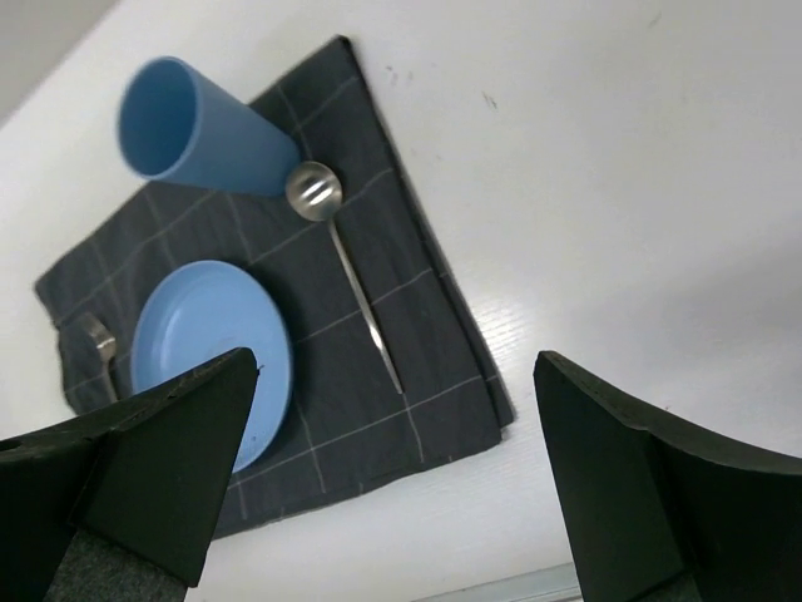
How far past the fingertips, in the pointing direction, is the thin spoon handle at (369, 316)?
6.8 in
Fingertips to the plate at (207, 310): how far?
15.4 in
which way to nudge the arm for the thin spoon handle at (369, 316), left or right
Left
